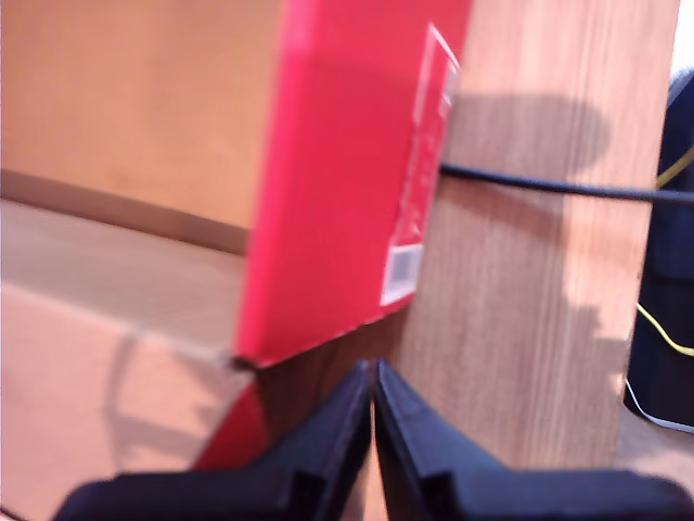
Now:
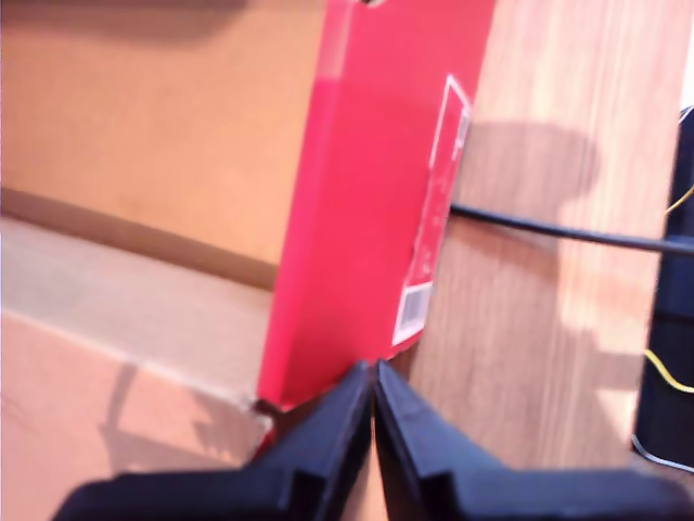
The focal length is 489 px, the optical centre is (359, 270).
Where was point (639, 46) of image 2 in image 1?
out of view
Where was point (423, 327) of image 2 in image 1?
[414, 289]
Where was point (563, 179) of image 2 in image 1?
[554, 134]
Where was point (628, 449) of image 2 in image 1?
[622, 401]
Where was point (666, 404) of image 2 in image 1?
[664, 362]
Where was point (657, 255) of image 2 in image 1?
[649, 208]
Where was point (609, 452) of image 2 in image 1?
[602, 405]
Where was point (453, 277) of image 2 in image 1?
[445, 238]
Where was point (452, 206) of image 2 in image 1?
[442, 166]
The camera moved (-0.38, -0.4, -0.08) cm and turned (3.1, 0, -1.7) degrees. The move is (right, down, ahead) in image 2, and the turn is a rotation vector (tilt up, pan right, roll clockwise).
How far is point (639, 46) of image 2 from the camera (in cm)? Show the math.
Same point in image 1: out of view, so can't triangulate
Depth: about 18.1 cm
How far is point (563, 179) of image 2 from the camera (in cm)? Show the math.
Same point in image 1: (554, 134)
Lens distortion: small
Corrected for the turn = (554, 134) rotated by (-3.1, 0, 1.7) degrees = (555, 168)
Parallax in y = 168 - 179 = -11 px
Pixels from centre = 168 - 270 = -102 px
Depth = (focal length * move down - pixels from centre * move ahead) / parallax = (489 * (-0.4) - (-102) * (-0.08)) / (-11) = (-195.6 - 8.16) / (-11) = -203.76 / (-11) = 18.5 cm
